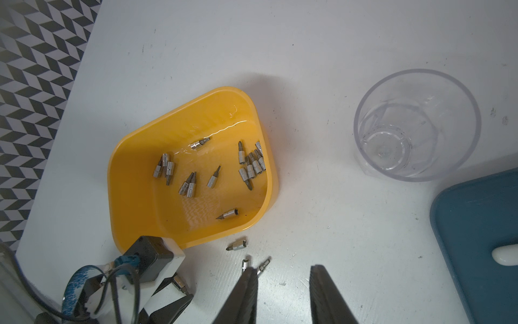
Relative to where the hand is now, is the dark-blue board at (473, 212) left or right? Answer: Right
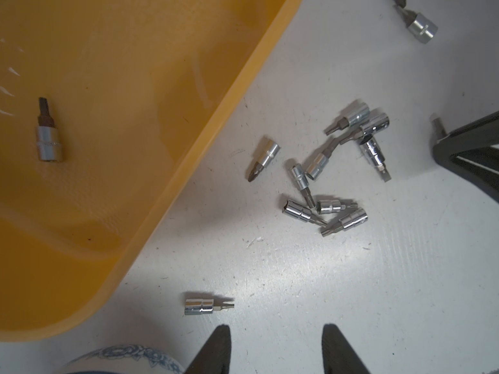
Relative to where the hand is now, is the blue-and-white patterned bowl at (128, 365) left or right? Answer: Left
